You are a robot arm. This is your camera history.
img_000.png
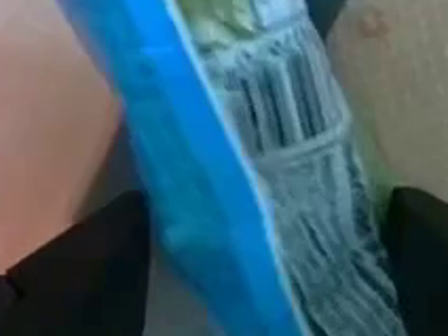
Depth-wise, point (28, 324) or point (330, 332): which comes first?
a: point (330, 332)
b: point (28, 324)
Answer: b
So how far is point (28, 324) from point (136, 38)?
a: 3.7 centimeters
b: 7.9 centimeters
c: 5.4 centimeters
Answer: a
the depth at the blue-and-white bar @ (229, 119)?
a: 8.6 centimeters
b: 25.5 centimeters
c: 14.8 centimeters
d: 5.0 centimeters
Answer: a
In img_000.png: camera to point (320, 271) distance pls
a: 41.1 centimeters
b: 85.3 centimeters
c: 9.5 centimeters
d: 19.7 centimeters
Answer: c
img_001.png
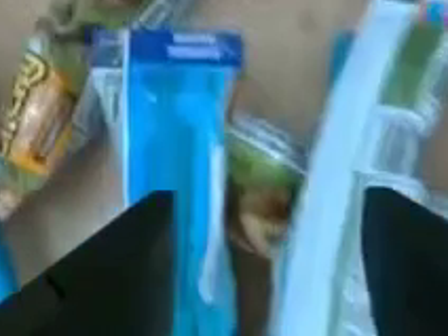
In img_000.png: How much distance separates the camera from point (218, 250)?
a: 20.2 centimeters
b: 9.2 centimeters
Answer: b
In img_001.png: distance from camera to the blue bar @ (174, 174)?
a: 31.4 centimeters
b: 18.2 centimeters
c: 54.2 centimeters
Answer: b
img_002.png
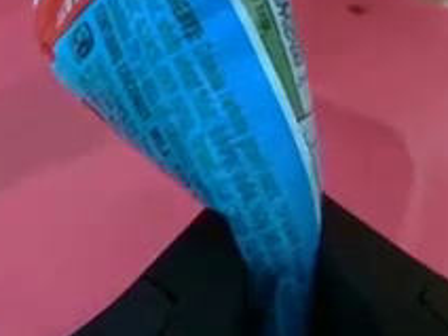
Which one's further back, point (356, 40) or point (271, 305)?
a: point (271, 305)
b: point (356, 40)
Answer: b
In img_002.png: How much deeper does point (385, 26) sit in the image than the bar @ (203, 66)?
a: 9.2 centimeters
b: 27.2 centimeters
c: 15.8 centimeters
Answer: a
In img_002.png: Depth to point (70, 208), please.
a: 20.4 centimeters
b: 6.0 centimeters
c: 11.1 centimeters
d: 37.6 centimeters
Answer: a
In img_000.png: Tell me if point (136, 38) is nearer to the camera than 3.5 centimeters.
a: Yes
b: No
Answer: b
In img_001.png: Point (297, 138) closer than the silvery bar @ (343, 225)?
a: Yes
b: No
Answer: b
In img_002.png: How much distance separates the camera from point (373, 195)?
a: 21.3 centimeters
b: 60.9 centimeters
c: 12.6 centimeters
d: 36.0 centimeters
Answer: a
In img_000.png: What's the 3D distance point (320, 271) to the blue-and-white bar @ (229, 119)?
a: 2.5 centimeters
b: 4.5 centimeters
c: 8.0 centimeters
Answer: a
